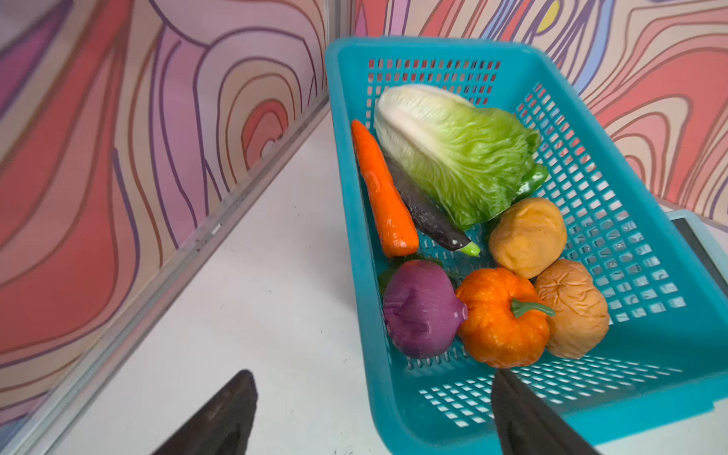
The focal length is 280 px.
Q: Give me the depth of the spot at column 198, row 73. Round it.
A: About 27cm.
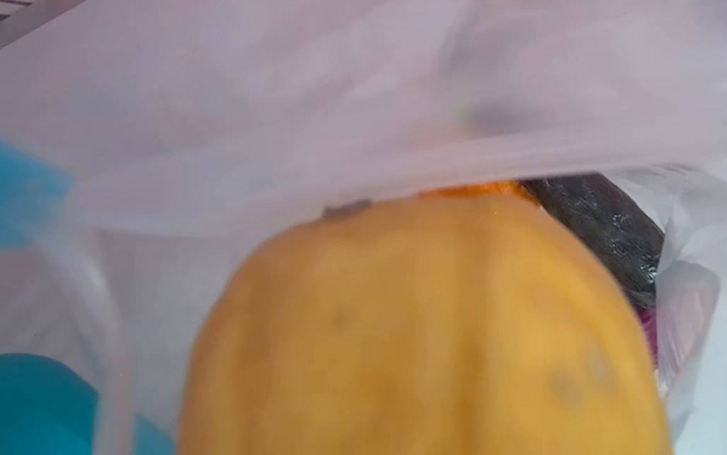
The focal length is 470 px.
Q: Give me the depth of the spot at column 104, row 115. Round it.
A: About 38cm.
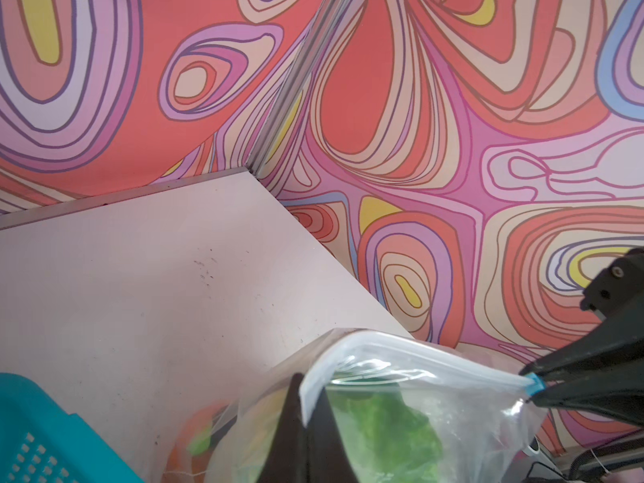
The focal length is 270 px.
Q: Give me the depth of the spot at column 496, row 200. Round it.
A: About 55cm.
